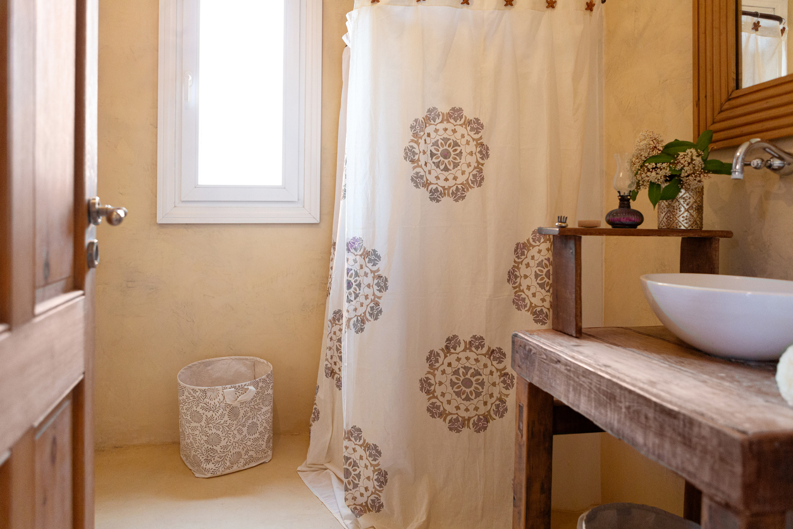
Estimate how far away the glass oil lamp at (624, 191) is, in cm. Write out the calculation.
Edges: (624, 153), (624, 228)
Real size ~ 17.1 cm
Size in pixels = 228 - 153 = 75 px
Focal length ~ 470 px
Distance = focal length * real size / size in pixels = 470 * 17.1 / 75 = 107.2 cm
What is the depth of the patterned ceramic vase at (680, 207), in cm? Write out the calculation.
Edges: (657, 207), (703, 207)
Real size ~ 10.1 cm
Size in pixels = 703 - 657 = 46 px
Distance = focal length * real size / size in pixels = 470 * 10.1 / 46 = 103.2 cm
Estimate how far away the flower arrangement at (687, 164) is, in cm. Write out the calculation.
Edges: (631, 166), (731, 166)
Real size ~ 22.0 cm
Size in pixels = 731 - 631 = 100 px
Distance = focal length * real size / size in pixels = 470 * 22.0 / 100 = 103.4 cm
